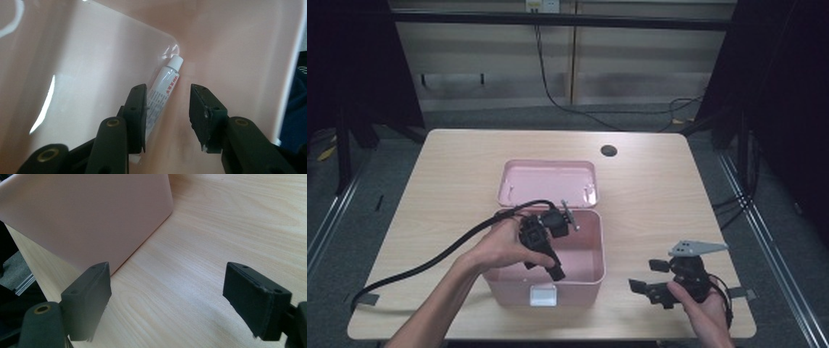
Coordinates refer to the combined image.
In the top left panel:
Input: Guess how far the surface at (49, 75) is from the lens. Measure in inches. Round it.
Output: I'd estimate 6 in.
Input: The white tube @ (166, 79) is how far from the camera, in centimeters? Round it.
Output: I'd say 18 cm.
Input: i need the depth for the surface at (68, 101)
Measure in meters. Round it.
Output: That's 0.16 m.
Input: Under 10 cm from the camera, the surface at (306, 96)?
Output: No.
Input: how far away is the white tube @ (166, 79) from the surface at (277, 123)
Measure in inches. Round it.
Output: Best guess: 5 in.
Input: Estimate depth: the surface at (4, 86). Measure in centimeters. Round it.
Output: It's roughly 13 cm from the lens.
